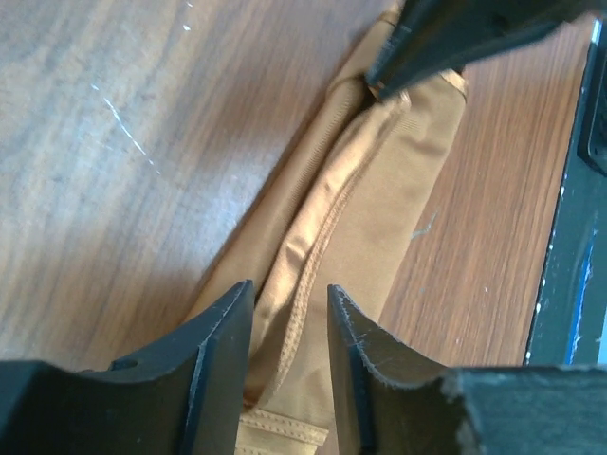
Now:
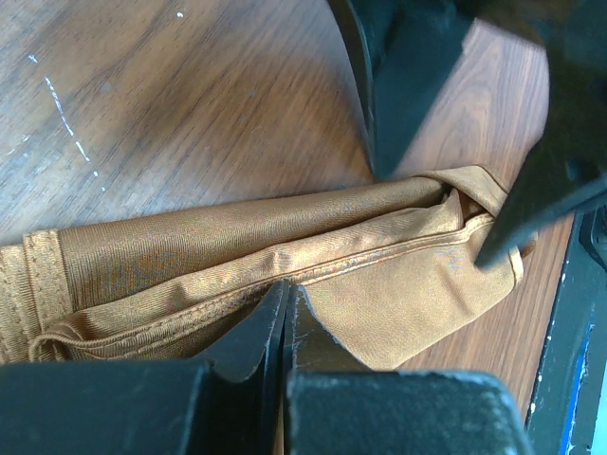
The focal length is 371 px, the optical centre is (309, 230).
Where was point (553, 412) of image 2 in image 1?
[559, 310]
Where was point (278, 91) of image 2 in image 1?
[272, 72]
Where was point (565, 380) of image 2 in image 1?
[571, 282]
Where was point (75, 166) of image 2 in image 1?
[137, 159]
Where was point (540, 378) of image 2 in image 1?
[544, 282]
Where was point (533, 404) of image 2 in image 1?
[538, 304]
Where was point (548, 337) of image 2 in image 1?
[550, 246]
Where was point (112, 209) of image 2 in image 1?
[167, 186]
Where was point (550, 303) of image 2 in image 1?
[550, 216]
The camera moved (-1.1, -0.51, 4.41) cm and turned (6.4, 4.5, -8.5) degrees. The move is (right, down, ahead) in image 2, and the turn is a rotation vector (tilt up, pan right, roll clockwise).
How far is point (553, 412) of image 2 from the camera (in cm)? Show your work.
Match in image 1: (559, 310)
Lens distortion: small
Corrected for the turn = (559, 310) rotated by (-6.4, -4.5, 8.5) degrees = (510, 384)
Disparity in x = 510 − 553 = -43 px
Pixels from centre = 510 − 309 = 201 px
Depth = (focal length × move right − pixels from centre × move ahead) ÷ disparity = (371 × (-1.1) − 201 × 4.41) ÷ (-43) = (-408.1 − 886.41) ÷ (-43) = -1294.51 ÷ (-43) = 30.1 cm
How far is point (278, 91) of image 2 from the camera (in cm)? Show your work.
Match in image 1: (272, 72)
Lens distortion: small
Corrected for the turn = (272, 72) rotated by (-6.4, -4.5, 8.5) degrees = (265, 112)
Disparity in y = 112 − 91 = 21 px
Pixels from centre = 112 − 230 = -118 px
Depth = (focal length × move down − pixels from centre × move ahead) ÷ disparity = (371 × (-0.51) − (-118) × 4.41) ÷ 21 = (-189.21 − (-520.38)) ÷ 21 = 331.17 ÷ 21 = 15.8 cm
